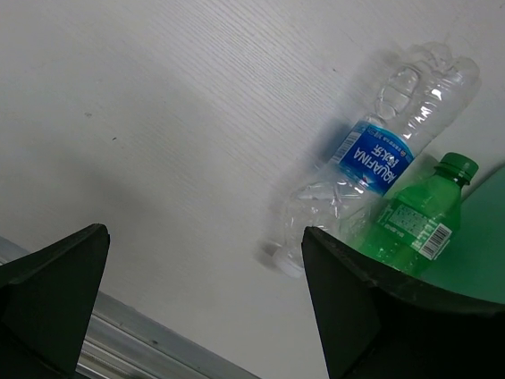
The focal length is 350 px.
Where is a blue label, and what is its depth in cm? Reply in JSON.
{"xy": [372, 155], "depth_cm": 28.6}
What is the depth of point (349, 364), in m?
0.097
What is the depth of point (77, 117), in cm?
29.3
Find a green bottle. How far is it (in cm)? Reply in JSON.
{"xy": [412, 231], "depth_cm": 30.9}
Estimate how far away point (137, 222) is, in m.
0.323
